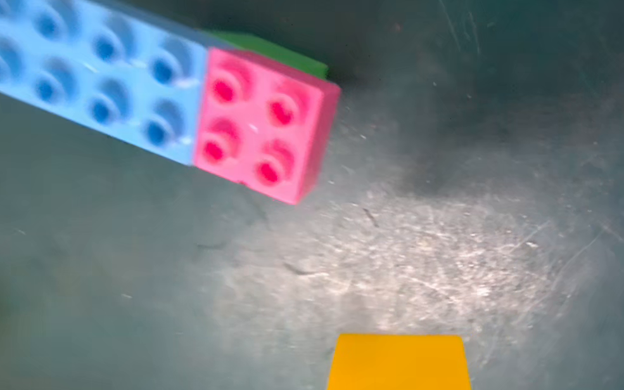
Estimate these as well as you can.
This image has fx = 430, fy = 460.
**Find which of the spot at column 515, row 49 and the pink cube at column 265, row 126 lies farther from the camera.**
I think the spot at column 515, row 49.

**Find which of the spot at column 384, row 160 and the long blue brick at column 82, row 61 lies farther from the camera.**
I think the spot at column 384, row 160.

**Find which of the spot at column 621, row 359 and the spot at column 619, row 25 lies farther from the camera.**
I think the spot at column 621, row 359.

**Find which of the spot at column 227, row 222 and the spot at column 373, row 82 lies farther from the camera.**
I think the spot at column 227, row 222.

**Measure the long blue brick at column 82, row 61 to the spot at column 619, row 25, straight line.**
0.168 meters

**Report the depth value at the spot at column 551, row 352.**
I'd estimate 0.170 meters.

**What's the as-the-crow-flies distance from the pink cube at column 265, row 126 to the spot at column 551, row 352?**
0.152 meters or so.

